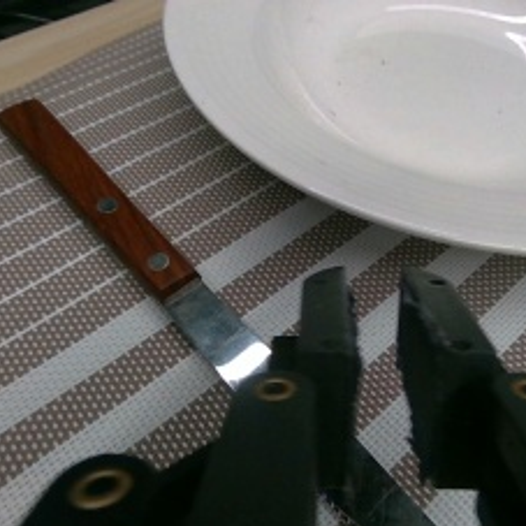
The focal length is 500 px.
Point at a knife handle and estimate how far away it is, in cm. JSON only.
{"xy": [31, 123], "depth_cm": 16.6}
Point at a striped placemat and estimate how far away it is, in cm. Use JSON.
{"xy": [17, 367], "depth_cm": 12.9}
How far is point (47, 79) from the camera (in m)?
0.211
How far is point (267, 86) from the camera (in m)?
0.152
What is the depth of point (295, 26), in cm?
19.4
